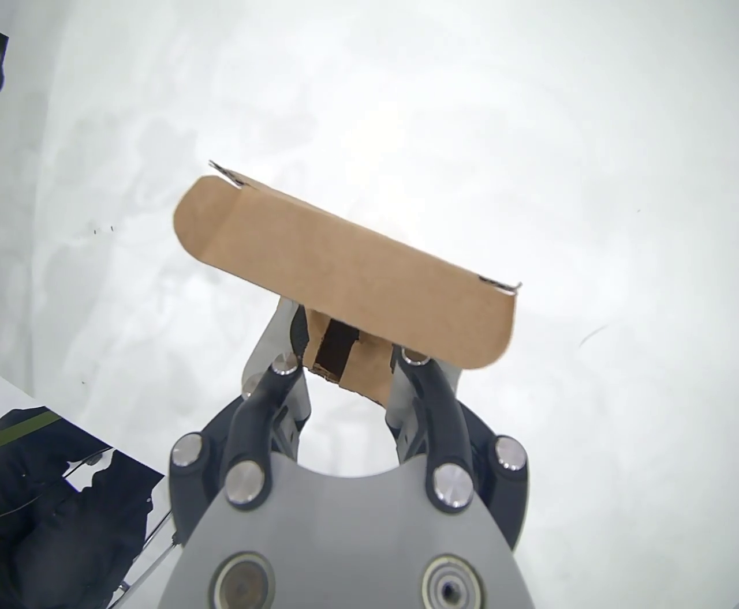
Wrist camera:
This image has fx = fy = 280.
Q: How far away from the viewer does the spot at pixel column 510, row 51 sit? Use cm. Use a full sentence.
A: The distance from the camera to the spot at pixel column 510, row 51 is 17.9 centimetres.
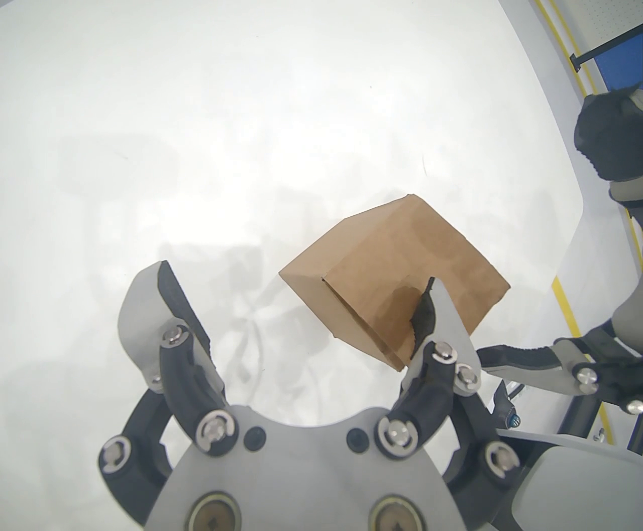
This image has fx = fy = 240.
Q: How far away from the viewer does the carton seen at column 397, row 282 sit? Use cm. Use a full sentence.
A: The distance from the camera to the carton seen at column 397, row 282 is 12.6 centimetres.
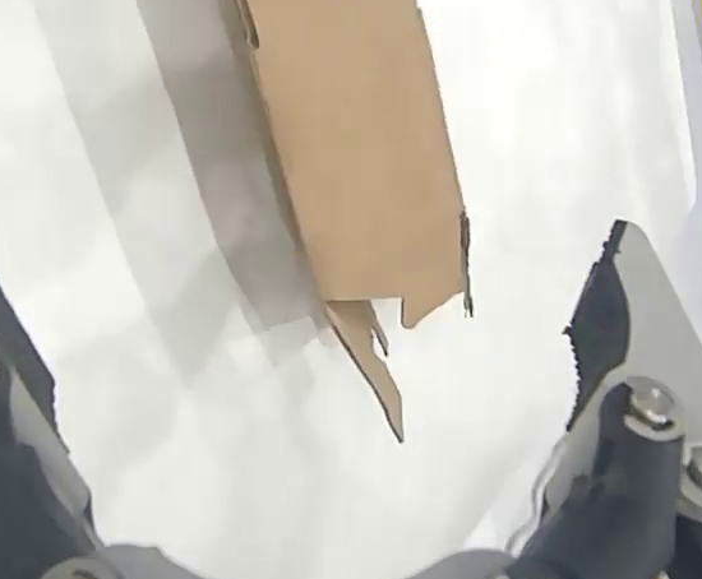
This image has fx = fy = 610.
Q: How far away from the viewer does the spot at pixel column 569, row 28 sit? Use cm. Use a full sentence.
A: The distance from the camera to the spot at pixel column 569, row 28 is 42.6 centimetres.
